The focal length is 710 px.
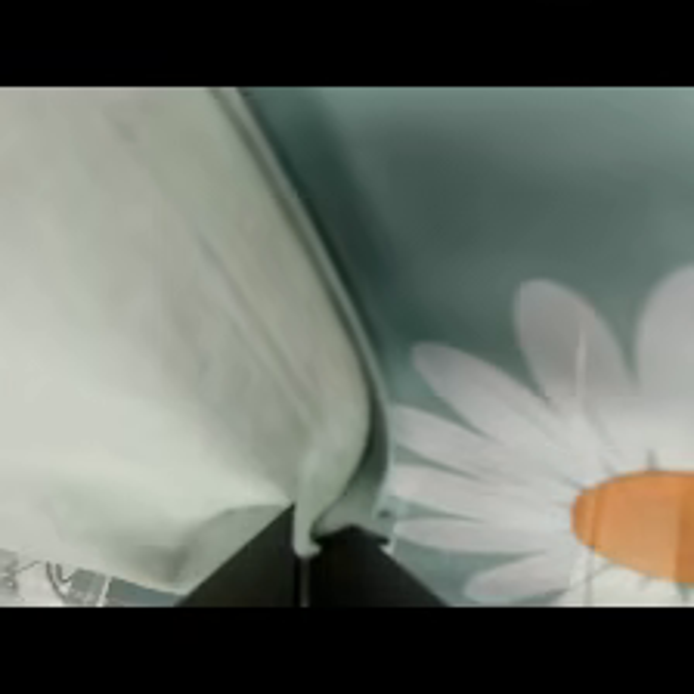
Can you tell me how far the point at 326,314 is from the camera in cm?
13.4

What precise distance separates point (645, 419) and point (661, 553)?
4.7cm

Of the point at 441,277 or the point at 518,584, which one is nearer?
the point at 441,277

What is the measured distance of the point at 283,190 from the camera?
11.6cm

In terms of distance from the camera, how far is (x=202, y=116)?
109mm

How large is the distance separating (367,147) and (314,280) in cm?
3.0

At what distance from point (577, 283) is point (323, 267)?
43 millimetres

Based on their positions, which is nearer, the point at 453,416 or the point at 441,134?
the point at 441,134

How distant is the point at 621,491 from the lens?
0.462 ft

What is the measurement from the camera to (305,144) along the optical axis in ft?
0.354

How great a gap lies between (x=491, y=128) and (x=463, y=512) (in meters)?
0.092

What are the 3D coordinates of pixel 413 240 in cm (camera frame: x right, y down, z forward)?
(1.8, -2.4, 11.6)

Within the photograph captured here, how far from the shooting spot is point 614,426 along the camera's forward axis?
0.126 m

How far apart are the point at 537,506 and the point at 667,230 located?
0.073m

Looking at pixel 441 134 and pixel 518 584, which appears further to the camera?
pixel 518 584

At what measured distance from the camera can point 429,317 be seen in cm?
12.7

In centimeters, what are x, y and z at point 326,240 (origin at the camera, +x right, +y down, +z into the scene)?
(0.4, -2.5, 12.2)

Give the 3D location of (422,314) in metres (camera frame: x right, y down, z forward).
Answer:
(0.022, -0.013, 0.127)

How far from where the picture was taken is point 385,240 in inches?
4.62

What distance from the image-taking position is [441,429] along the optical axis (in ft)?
0.487
